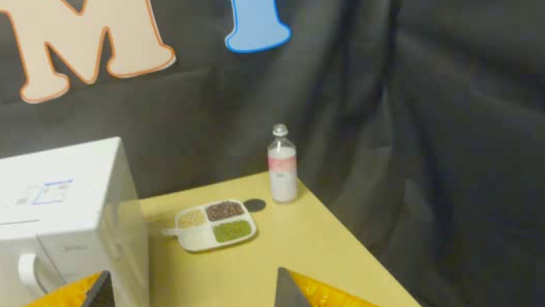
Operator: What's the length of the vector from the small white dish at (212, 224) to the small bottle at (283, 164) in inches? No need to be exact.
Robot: ~8 inches.
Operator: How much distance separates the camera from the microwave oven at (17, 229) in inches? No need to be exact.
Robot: ~11 inches.
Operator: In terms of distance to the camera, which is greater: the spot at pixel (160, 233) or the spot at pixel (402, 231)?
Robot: The spot at pixel (402, 231).
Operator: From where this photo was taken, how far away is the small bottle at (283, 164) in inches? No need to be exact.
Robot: ~27 inches.
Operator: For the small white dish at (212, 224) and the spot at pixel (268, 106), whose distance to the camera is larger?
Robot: The spot at pixel (268, 106).
